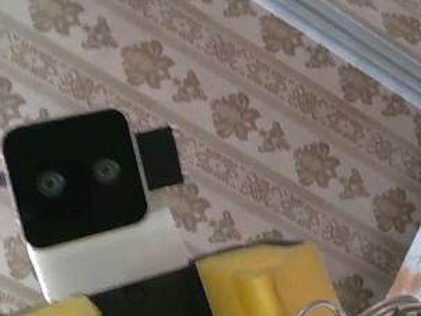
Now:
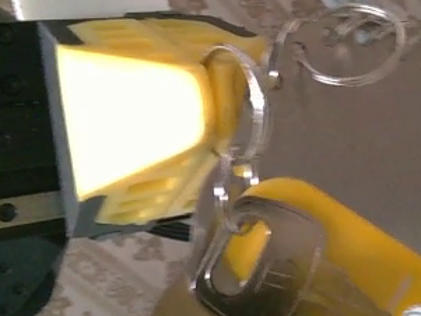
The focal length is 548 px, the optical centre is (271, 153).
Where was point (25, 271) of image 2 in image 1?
moved
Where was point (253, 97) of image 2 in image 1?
moved
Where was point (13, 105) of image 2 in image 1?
out of view
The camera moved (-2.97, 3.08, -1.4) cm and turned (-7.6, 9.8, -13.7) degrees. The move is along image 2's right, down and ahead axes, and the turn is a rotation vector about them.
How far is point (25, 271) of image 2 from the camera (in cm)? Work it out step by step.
Same point in image 1: it moved, so can't triangulate
Estimated depth ≈ 24.6 cm
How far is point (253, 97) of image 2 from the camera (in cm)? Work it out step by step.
Same point in image 1: it moved, so can't triangulate
Estimated depth ≈ 10.9 cm
